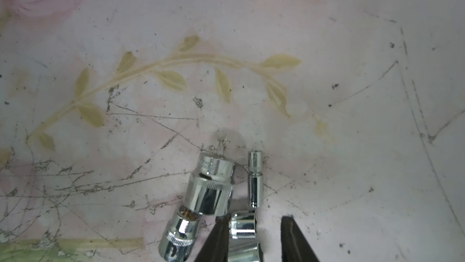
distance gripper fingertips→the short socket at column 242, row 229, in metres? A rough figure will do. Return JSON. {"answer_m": 0.04}
